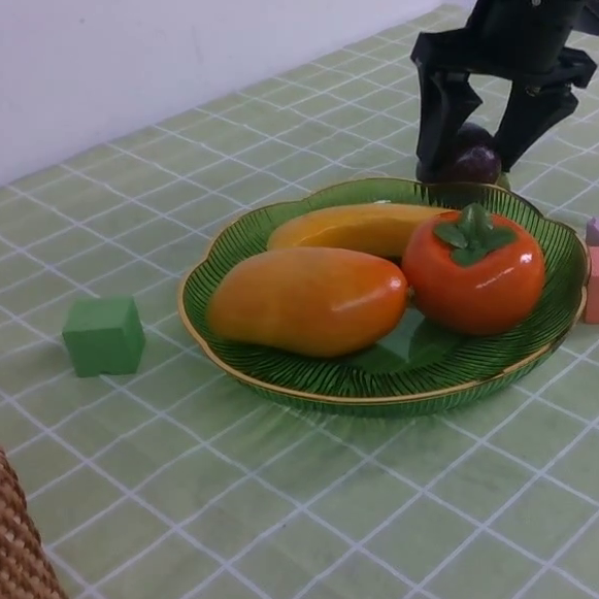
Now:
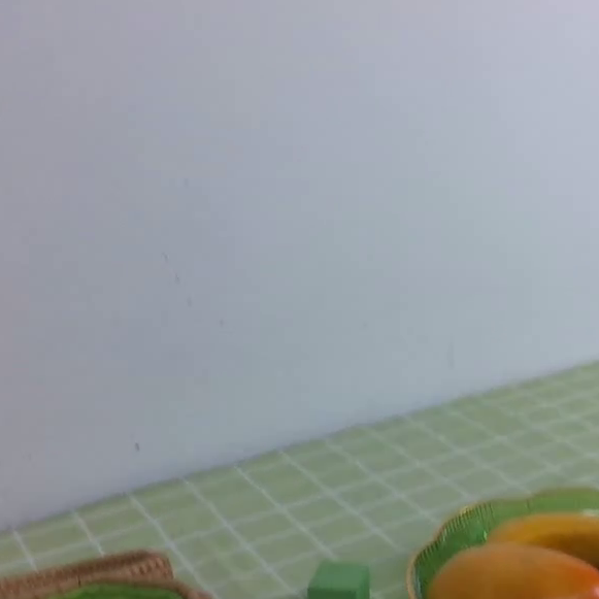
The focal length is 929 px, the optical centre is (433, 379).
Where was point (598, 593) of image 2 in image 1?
[394, 285]
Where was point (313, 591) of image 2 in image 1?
[72, 335]
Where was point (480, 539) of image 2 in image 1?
[259, 249]
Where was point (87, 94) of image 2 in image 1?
out of view
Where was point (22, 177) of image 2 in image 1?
out of view
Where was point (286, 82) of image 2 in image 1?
out of view
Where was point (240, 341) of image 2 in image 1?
out of view
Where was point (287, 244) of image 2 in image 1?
out of view
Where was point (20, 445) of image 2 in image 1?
out of view
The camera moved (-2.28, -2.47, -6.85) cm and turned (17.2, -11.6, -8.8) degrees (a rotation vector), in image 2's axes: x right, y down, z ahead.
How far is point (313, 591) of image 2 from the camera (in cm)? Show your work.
Same point in image 1: (72, 335)
Lens distortion: small
Without the rotation = (72, 335) rotated by (-17.2, 11.6, 8.8) degrees = (259, 574)
Disparity in x = 259 - 313 = -54 px
Pixels from centre = 259 - 433 = -174 px
Depth = (focal length · move right - pixels from centre · move ahead) / disparity = (929 · (-2.28) - (-174) · (-6.85)) / (-54) = (-2118.12 - 1191.9) / (-54) = -3310.02 / (-54) = 61.3 cm
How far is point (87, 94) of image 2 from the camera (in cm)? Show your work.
Same point in image 1: out of view, so can't triangulate
Depth by eye ≈ 70.1 cm
